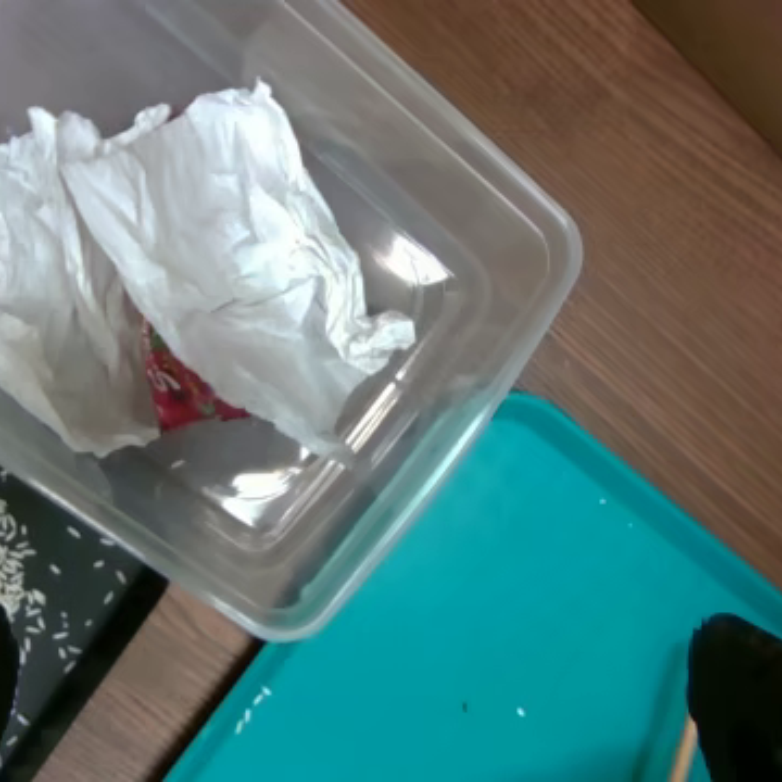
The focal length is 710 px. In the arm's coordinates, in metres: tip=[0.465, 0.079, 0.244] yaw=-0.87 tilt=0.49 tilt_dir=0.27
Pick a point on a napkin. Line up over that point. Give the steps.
Napkin: at (205, 261)
Spot straight below the gripper: (246, 457)
Gap right in the image ~ -0.019 m
Gap up in the image ~ 0.086 m
Image right, in the arm's axes = (cos(yaw), sin(yaw)) = (cos(-0.87), sin(-0.87)) = (0.645, -0.764)
Image up, in the arm's axes = (-sin(yaw), cos(yaw)) = (0.764, 0.645)
Move = gap right * image right + gap up * image up = -0.019 * (0.645, -0.764) + 0.086 * (0.764, 0.645) = (0.053, 0.070) m
Goal = tip + move = (0.465, 0.079) + (0.053, 0.070) = (0.518, 0.149) m
Length of the move = sqrt(0.053**2 + 0.070**2) = 0.088 m
Already lined up (within 0.02 m)? 0.088 >= 0.02, so no
